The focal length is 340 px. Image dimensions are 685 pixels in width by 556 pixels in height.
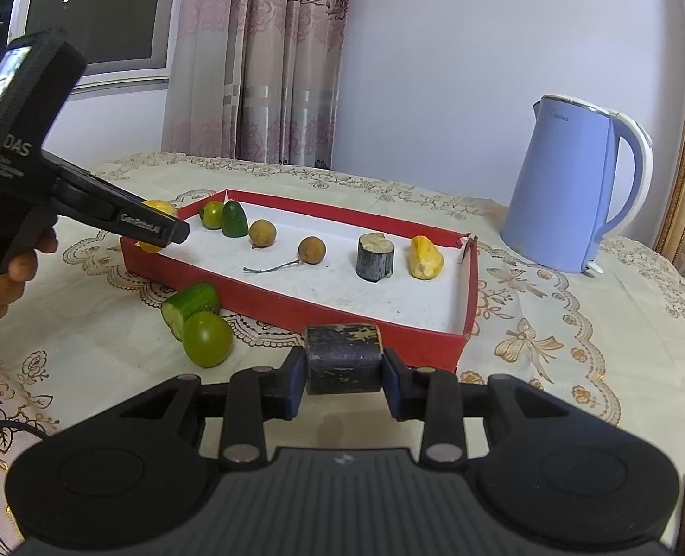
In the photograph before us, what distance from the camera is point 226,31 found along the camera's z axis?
0.810 m

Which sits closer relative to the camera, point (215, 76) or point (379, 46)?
point (215, 76)

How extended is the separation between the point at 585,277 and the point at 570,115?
0.729ft

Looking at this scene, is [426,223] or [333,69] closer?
[426,223]

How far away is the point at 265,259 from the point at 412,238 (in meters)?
0.156

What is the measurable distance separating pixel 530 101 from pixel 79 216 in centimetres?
123.1

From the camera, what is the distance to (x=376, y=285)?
0.324 meters

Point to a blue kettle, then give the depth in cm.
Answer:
(572, 185), 36.7 cm

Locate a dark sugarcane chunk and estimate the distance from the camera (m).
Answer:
(343, 359), 0.127 m

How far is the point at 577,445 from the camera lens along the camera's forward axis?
5.0 centimetres

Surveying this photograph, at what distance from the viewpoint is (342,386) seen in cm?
13.0

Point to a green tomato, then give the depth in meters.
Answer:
[208, 339], 0.205 meters

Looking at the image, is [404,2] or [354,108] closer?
[404,2]

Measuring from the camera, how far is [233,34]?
0.834 metres

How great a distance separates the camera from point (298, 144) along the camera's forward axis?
47.92 inches

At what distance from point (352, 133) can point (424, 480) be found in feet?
4.787

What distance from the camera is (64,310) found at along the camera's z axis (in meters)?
0.234

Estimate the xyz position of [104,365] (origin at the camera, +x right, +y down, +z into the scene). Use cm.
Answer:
(-16.7, 6.3, 19.5)

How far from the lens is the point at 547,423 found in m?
0.060

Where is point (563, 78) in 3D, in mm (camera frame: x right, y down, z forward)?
(731, -654, 821)
